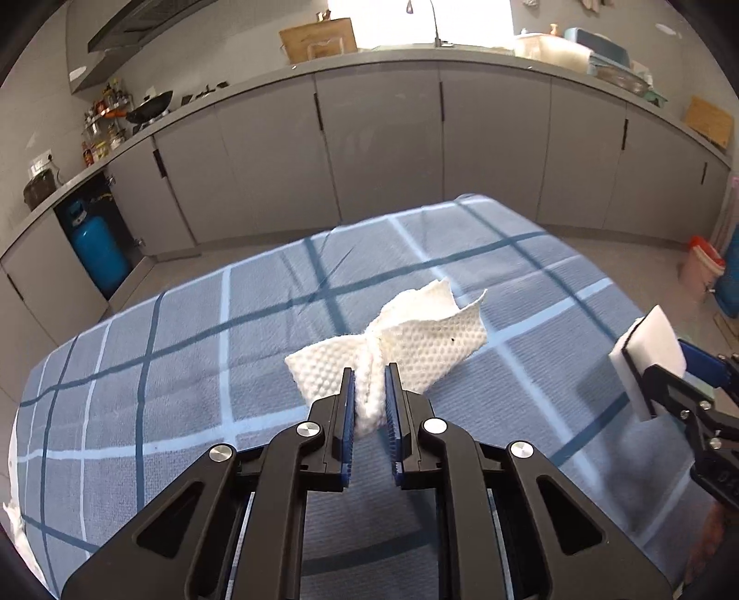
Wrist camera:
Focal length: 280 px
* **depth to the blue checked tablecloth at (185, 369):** 216 mm
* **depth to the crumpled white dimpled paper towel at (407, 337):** 134 mm
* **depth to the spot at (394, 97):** 783 mm
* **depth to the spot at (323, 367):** 127 mm
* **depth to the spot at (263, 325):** 240 mm
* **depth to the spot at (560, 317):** 208 mm
